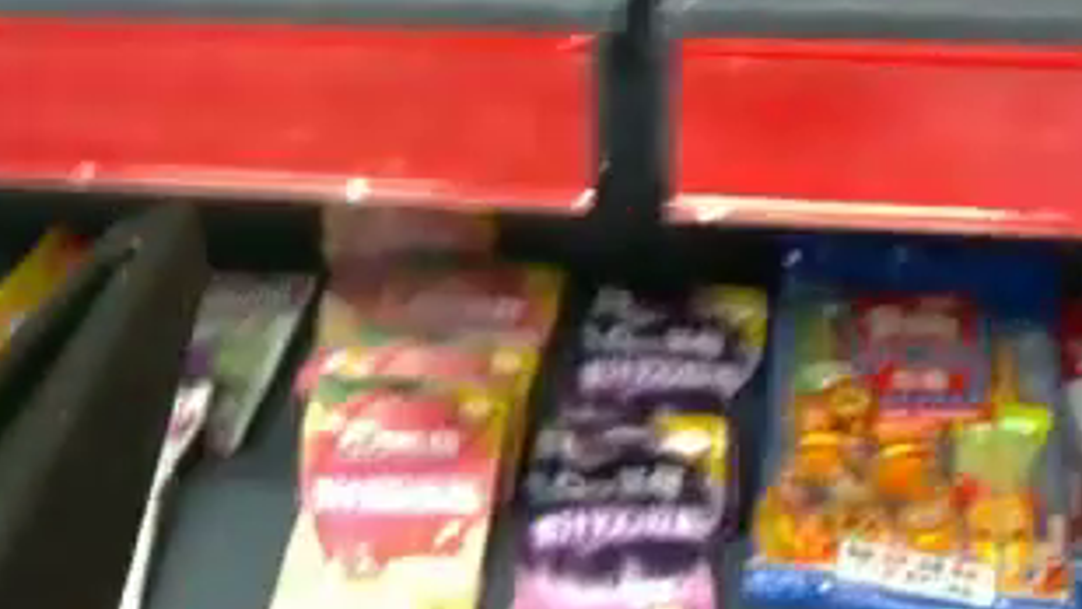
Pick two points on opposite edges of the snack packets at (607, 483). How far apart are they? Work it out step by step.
Real size ≈ 11.3 cm
Opposite edges: (527, 473), (732, 500)
Size in pixels = √((732 - 527)² + (500 - 473)²) = 207 px
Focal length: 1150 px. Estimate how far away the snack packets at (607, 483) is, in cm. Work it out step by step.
Distance from the camera = focal length · real size / size in pixels = 1150 · 11.3 / 207 = 62.8 cm
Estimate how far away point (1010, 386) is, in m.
0.623
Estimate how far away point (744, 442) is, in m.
0.640
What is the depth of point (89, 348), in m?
0.099
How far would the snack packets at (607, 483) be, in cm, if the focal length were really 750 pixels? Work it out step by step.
Distance from the camera = focal length · real size / size in pixels = 750 · 11.3 / 207 = 40.9 cm
